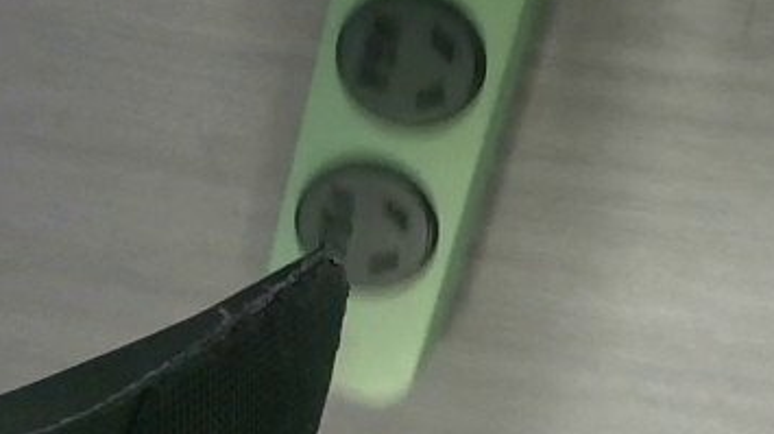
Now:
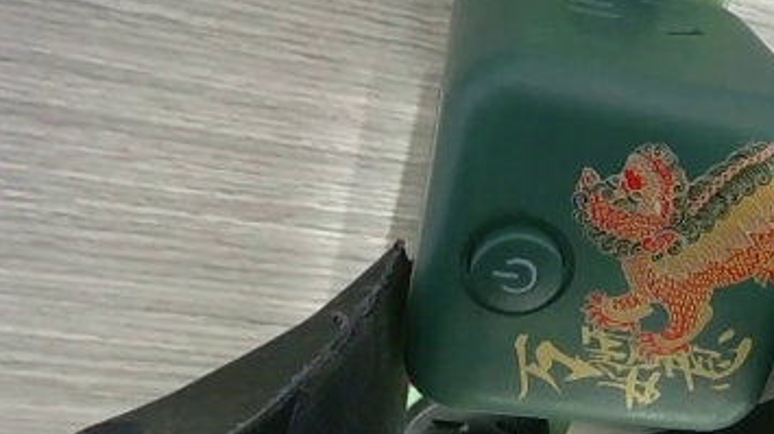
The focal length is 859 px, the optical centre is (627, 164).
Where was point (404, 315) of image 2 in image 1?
on the gripper
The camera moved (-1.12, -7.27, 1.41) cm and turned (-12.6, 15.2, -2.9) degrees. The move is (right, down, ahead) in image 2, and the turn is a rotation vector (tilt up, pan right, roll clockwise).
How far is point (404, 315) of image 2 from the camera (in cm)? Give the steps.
In image 1: it moves with the camera, so can't triangulate
Depth by eye ≈ 12.8 cm
